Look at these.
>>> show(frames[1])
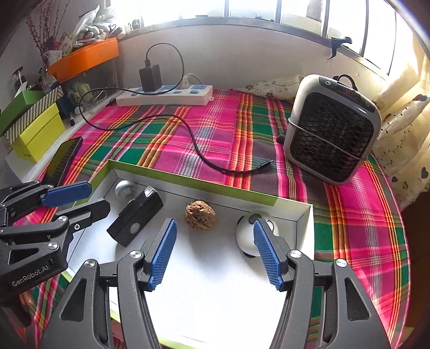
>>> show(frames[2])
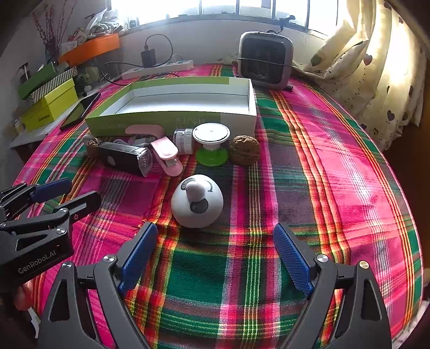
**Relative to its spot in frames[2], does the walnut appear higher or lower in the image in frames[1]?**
lower

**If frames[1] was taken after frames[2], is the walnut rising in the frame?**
no

